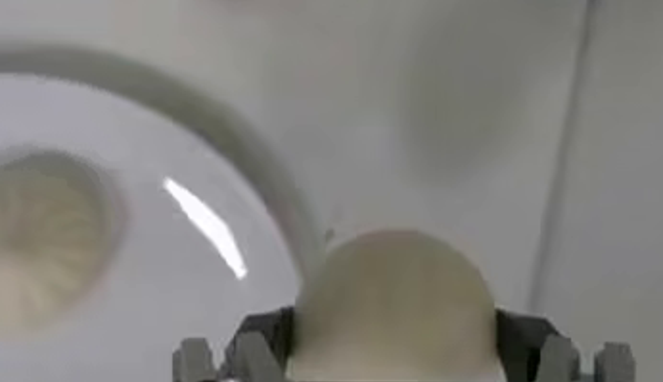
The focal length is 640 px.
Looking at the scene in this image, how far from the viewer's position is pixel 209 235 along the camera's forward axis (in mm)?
364

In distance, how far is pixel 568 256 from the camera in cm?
42.9

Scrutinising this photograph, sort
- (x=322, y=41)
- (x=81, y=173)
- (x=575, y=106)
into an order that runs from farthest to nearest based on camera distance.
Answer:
(x=575, y=106)
(x=322, y=41)
(x=81, y=173)

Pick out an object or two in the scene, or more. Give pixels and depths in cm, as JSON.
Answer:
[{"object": "plate", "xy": [221, 196], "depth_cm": 36.1}]

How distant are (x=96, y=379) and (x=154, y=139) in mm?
133

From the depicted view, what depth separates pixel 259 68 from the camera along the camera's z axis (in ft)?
1.25

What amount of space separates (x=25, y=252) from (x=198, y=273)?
8.9cm

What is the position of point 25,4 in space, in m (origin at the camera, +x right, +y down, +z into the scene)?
(-0.167, -0.102, 0.353)

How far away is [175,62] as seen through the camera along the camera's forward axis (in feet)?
1.22

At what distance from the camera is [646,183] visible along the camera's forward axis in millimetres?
448

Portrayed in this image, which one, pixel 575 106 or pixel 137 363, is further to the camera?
pixel 575 106

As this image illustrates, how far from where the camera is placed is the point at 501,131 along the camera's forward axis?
0.42m

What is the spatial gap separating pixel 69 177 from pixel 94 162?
15mm

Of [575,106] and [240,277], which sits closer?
[240,277]

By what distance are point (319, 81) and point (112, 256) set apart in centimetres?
15.7

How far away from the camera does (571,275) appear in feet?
1.41

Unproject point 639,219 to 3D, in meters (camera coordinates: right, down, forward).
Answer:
(0.221, 0.021, 0.445)

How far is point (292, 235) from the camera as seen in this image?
0.38 m
